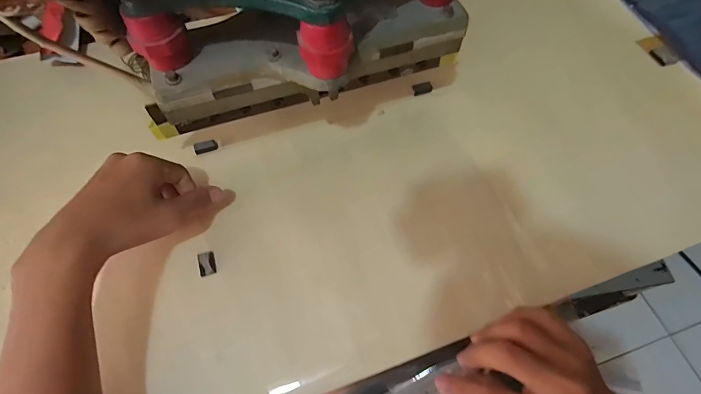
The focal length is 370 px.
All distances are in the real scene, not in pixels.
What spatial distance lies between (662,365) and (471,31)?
4.191 feet

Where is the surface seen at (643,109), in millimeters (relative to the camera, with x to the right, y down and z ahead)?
(343, -102, 436)

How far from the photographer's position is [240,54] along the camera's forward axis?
29.3 cm

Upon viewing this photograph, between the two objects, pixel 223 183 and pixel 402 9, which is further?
pixel 223 183

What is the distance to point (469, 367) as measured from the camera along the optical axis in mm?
285

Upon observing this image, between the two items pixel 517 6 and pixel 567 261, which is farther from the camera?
pixel 517 6

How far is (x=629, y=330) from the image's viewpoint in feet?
3.931

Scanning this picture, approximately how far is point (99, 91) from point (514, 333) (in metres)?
0.517

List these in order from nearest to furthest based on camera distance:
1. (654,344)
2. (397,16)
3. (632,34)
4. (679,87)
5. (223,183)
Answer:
(397,16) → (223,183) → (679,87) → (632,34) → (654,344)

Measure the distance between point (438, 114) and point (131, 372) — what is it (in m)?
0.398

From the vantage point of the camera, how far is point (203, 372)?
1.023 feet

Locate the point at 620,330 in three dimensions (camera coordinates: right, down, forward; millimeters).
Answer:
(868, 431, 1198)

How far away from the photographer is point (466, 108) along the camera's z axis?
444 millimetres

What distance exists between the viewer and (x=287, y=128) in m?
0.433

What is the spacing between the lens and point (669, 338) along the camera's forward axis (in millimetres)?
1186

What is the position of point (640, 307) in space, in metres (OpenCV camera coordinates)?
(0.951, 0.363, 1.221)

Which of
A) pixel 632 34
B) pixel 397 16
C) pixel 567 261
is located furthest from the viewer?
pixel 632 34

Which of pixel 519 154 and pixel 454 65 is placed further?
pixel 454 65

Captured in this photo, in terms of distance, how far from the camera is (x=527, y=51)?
1.624 feet

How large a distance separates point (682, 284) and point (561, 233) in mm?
1287

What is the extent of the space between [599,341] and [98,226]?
4.633 feet

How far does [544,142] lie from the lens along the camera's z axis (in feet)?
1.350

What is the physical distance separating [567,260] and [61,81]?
60.0 centimetres
